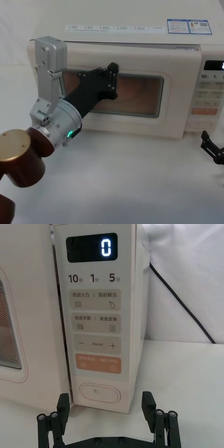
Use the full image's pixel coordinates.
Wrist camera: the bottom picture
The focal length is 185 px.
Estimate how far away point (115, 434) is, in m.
0.240
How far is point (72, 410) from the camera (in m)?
0.282
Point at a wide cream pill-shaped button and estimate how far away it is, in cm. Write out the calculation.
Pixel: (99, 392)
Opposite edges: (79, 389), (120, 396)
Size in the image = √((120 - 79)² + (396 - 389)²) = 42 px
Real size ≈ 5.7 cm
Depth = focal length · real size / size in the image = 185 · 5.7 / 42 = 25.1 cm
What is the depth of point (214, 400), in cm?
28.7
